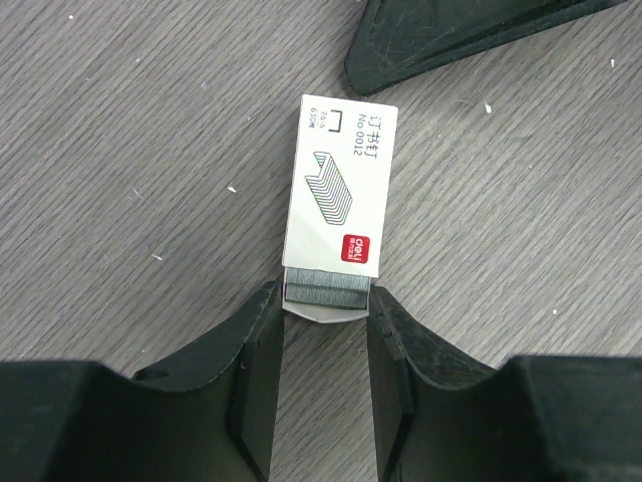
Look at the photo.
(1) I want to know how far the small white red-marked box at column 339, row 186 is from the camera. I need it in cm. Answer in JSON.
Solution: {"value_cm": 13.6}
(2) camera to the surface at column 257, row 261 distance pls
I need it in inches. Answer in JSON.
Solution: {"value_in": 6.0}
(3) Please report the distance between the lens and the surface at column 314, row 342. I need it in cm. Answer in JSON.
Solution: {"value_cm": 15.4}
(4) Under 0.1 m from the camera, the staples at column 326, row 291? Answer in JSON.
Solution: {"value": false}
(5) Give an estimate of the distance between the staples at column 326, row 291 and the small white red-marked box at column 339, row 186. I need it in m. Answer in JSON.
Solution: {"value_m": 0.033}
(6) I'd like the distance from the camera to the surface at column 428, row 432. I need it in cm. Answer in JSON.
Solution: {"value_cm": 6.0}
